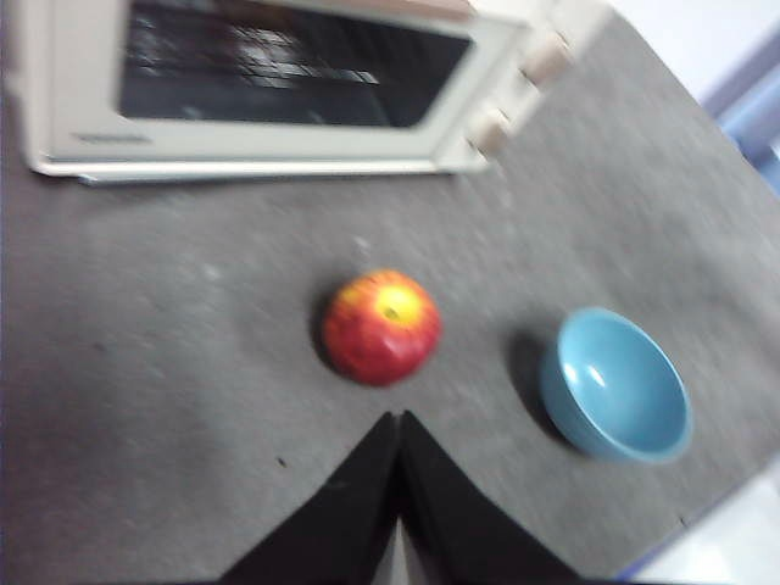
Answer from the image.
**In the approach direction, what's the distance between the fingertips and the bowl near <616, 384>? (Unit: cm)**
~31.2 cm

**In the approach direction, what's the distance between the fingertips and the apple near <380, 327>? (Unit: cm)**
~21.5 cm

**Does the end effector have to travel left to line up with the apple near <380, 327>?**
yes

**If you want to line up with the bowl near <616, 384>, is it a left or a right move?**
right

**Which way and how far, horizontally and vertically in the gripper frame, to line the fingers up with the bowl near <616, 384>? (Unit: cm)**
18.4 cm right, 16.8 cm down

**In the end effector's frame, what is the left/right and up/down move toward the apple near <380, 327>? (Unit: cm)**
1.3 cm left, 7.2 cm down

